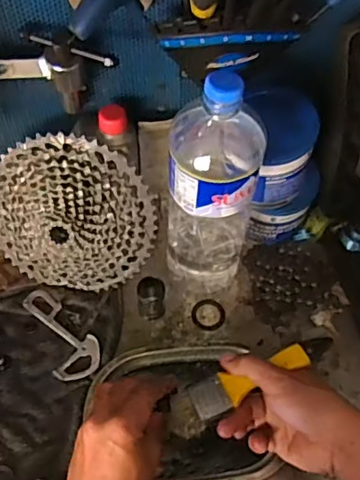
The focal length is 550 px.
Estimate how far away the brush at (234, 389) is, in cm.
50.8
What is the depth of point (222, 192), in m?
0.524
